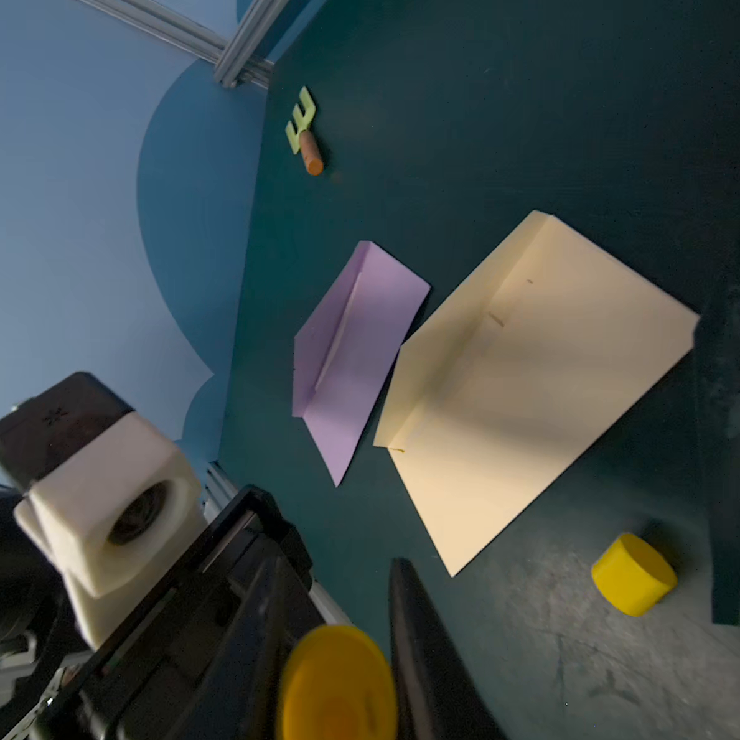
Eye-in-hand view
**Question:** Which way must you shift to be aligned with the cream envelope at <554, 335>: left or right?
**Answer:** right

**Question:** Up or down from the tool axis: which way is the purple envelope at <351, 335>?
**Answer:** down

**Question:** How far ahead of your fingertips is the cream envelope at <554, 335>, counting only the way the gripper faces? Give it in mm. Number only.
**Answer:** 176

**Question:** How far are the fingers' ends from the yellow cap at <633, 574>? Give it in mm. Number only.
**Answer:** 177

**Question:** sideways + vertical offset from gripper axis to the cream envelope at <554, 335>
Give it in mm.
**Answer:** right: 137; down: 22

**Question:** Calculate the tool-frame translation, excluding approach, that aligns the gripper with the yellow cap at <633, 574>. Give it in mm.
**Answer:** right: 138; down: 87

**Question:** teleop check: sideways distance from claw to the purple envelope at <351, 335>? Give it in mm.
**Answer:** right: 21

